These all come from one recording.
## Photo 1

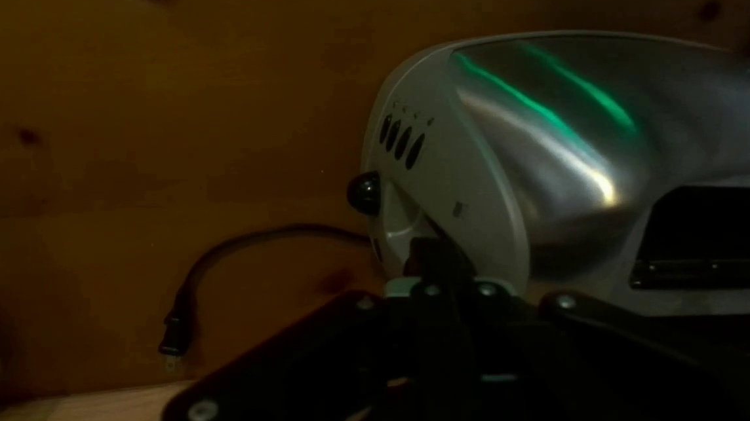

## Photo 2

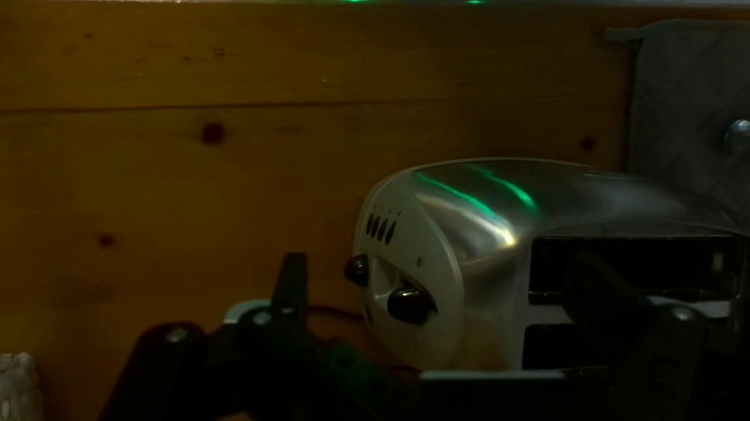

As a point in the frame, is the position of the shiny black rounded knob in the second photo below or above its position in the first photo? Below
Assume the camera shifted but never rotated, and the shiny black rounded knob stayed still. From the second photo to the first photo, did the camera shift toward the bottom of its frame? Yes
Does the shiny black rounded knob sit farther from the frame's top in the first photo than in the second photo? No
